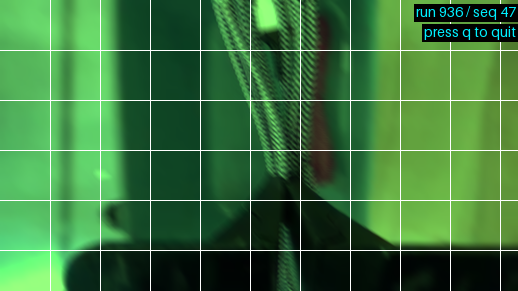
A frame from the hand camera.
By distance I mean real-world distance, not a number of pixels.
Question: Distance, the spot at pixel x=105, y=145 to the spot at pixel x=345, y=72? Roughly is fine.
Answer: 33 cm.

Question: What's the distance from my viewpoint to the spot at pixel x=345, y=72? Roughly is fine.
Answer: 25 cm.

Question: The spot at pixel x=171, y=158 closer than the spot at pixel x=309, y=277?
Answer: No.

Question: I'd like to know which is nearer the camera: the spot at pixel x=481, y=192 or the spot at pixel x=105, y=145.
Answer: The spot at pixel x=481, y=192.

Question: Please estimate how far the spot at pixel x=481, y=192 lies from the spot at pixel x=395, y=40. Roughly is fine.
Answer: 16 cm.

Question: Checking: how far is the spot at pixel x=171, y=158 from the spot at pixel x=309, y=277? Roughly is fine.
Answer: 20 cm.

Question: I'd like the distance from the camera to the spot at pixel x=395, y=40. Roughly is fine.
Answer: 24 cm.

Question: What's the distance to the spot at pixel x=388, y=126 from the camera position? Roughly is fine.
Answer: 25 cm.

